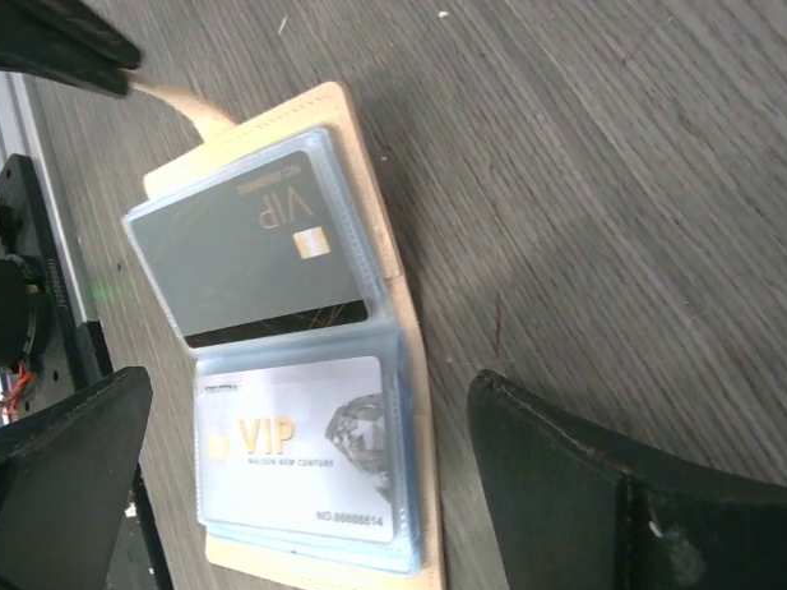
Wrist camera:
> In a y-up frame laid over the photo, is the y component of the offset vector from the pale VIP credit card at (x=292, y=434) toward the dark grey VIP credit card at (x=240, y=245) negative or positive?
Positive
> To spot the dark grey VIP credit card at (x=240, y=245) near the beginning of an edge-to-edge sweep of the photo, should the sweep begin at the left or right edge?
Left
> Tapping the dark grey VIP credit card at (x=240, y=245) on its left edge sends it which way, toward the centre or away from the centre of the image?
Toward the centre
